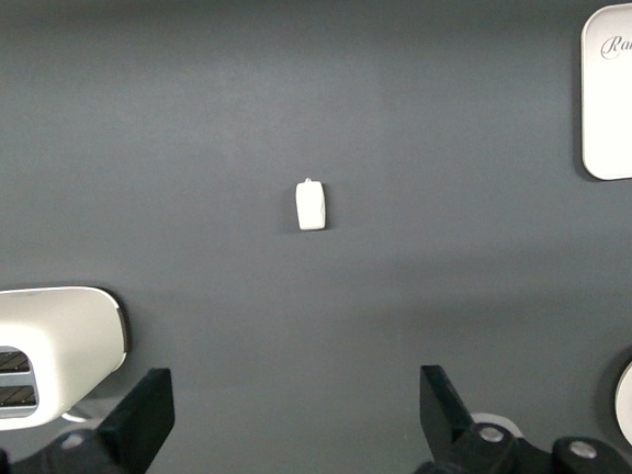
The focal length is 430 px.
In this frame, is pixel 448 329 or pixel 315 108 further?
pixel 448 329

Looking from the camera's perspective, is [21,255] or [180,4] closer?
[180,4]

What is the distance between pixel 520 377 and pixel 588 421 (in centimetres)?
12.8

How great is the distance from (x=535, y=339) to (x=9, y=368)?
689mm

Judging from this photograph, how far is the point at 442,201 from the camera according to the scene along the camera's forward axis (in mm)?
590

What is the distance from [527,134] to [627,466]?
55.8 cm

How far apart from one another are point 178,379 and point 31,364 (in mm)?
217

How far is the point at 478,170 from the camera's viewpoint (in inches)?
22.86

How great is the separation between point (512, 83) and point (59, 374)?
2.195ft

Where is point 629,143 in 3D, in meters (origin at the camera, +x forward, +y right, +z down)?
(0.561, 0.425, -0.127)

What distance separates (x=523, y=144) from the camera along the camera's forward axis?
57.2cm

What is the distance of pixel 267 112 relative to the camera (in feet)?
1.92

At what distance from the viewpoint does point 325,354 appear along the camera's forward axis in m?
0.64

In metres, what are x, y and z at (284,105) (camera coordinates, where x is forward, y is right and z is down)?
(0.581, -0.042, -0.180)

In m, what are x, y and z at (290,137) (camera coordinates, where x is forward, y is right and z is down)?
(0.588, -0.035, -0.137)

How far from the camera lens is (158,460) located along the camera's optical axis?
67.9cm

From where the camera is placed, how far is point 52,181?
0.61 metres

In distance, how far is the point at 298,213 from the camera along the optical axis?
0.57 m

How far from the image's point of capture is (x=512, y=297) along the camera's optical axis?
1.990ft

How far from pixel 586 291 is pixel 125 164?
0.68m
